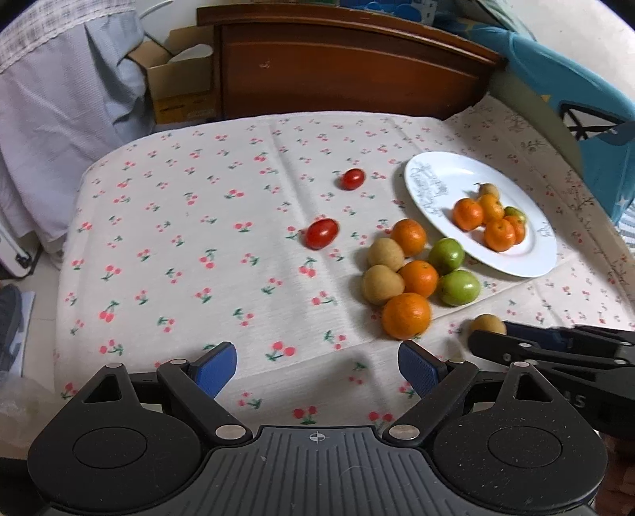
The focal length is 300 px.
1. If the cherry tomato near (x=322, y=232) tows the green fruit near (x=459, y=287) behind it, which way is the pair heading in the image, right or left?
Left.
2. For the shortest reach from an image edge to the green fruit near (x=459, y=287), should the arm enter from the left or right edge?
Right.
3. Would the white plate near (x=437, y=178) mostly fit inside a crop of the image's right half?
Yes.
